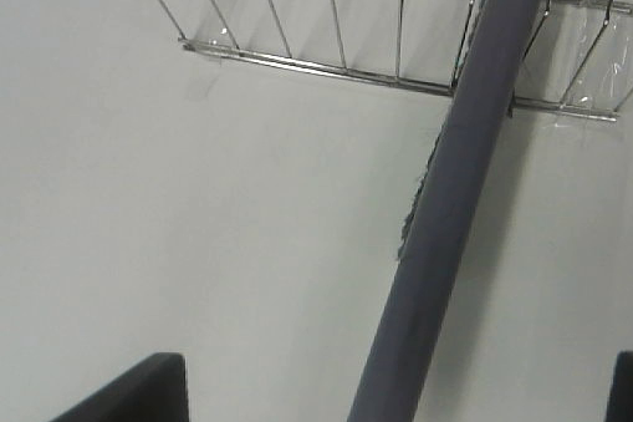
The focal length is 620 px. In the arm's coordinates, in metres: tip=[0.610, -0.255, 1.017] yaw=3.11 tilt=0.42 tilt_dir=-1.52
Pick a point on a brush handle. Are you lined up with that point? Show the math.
Brush handle: at (393, 375)
Going straight down, the gripper lands at: (402, 324)
Error right in the image ≈ -0.003 m
Error up in the image ≈ -0.022 m
Image right, in the arm's axes = (cos(yaw), sin(yaw)) = (cos(3.11), sin(3.11)) = (-1.000, 0.032)
Image up, in the arm's axes = (-sin(yaw), cos(yaw)) = (-0.032, -1.000)
Move = error right × image right + error up × image up = -0.003 × (-1.000, 0.032) + (-0.022) × (-0.032, -1.000) = (0.004, 0.022) m
Goal = tip + move = (0.610, -0.255) + (0.004, 0.022) = (0.614, -0.233) m
Distance to move = √(0.004² + 0.022²) = 0.022 m
Lined up (within 0.02 m)? 0.022 ≥ 0.02, so no
